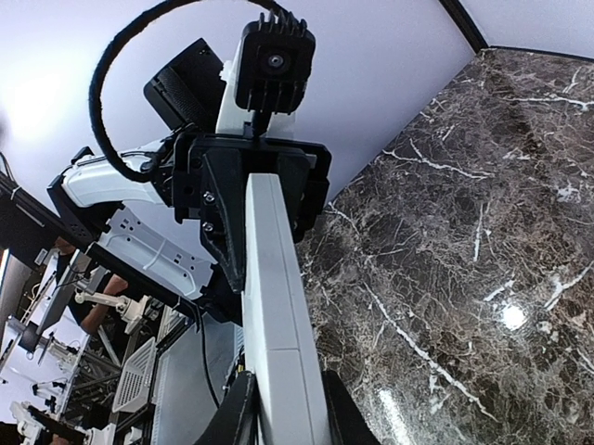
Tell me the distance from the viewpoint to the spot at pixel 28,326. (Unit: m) 2.567 m
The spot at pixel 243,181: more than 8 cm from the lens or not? yes
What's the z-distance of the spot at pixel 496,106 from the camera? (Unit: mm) 432 mm
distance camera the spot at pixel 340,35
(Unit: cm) 55.8 cm
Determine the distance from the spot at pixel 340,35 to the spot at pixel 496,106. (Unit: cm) 32.9 cm
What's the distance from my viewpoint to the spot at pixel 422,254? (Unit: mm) 405 mm
